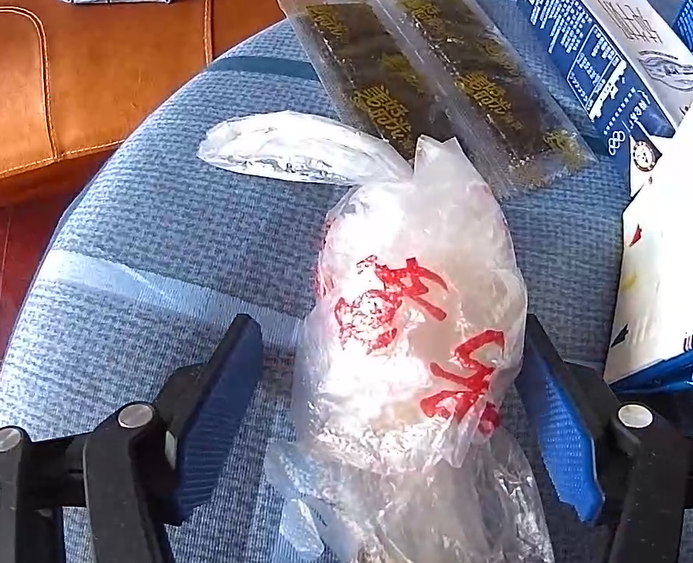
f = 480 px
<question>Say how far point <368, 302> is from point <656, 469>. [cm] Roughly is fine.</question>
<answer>6</answer>
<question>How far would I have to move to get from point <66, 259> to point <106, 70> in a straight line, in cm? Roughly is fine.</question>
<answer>57</answer>
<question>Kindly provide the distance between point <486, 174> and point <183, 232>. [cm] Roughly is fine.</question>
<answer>11</answer>
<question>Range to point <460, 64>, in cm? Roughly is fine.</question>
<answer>18</answer>
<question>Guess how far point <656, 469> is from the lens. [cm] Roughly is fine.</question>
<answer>6</answer>
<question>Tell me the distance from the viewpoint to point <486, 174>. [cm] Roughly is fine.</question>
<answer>16</answer>
